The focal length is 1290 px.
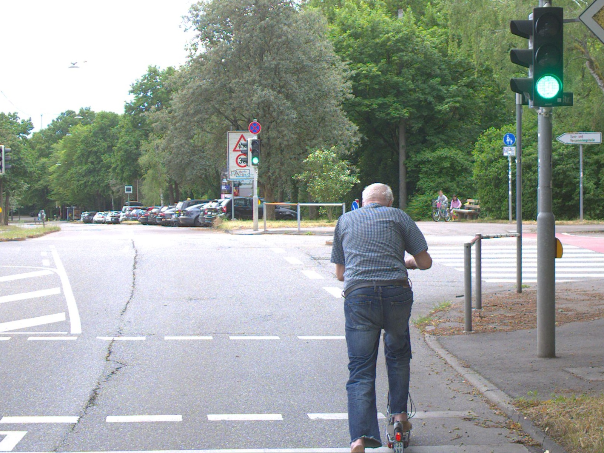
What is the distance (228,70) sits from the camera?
55.1 metres

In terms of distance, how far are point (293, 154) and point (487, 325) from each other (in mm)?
37750

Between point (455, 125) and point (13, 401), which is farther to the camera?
point (455, 125)

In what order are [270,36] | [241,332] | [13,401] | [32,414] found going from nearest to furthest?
[32,414], [13,401], [241,332], [270,36]

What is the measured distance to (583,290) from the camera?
19819mm

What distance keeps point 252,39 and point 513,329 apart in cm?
3720

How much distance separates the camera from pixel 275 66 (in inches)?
2003

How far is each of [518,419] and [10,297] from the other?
36.1 ft

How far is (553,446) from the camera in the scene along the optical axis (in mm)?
7796

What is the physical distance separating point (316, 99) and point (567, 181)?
1306cm

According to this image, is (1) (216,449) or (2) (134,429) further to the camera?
(2) (134,429)

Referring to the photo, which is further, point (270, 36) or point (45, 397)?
point (270, 36)

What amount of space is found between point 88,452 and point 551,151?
105 feet

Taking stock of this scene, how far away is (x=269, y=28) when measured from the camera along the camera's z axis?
50691 mm

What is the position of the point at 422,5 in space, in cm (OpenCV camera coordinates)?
(671, -1223, 7190)

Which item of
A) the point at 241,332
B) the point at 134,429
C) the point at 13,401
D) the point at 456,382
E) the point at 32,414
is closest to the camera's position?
the point at 134,429

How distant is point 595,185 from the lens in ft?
138

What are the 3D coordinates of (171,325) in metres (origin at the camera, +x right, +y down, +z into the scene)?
(-1.49, 1.12, 14.81)

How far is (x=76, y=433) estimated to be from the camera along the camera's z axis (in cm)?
854

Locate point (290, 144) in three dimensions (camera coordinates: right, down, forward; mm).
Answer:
(-449, -3169, 50117)

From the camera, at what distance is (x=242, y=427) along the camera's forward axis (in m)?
8.66

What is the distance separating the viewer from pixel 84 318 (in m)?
15.6

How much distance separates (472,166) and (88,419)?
169 ft
